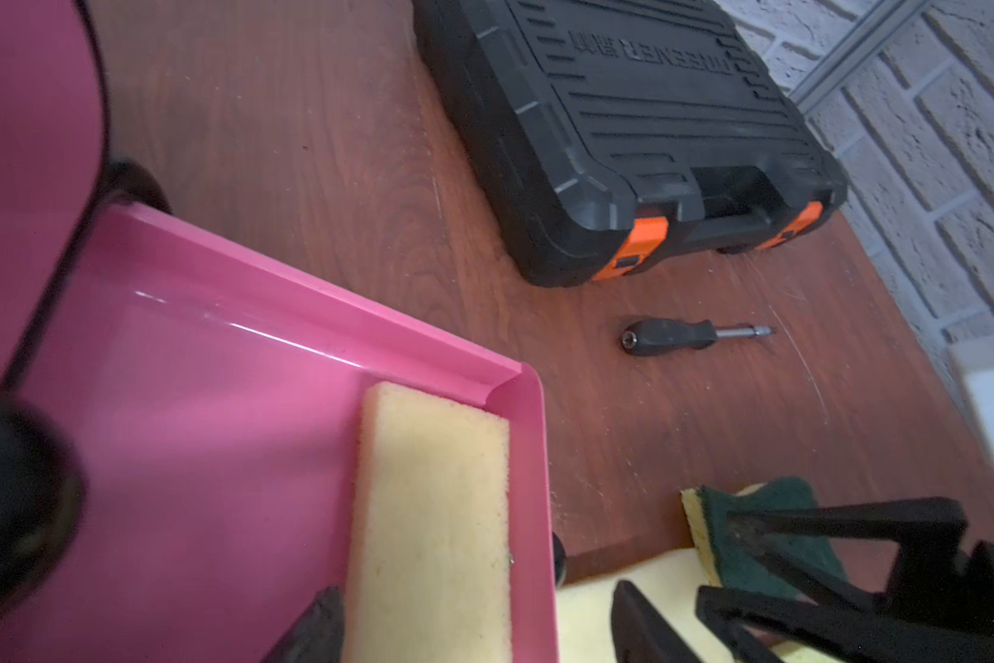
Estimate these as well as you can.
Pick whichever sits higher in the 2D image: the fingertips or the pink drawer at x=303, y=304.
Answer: the pink drawer at x=303, y=304
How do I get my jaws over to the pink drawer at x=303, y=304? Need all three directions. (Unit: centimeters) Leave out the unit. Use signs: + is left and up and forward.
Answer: [7.3, 3.6, 9.6]
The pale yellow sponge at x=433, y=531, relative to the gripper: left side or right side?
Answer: left
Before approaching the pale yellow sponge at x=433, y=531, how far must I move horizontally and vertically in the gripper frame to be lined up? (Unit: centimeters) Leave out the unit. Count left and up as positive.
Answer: [2.0, -4.6]
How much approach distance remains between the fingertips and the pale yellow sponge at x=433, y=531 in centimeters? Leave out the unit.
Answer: 6.0
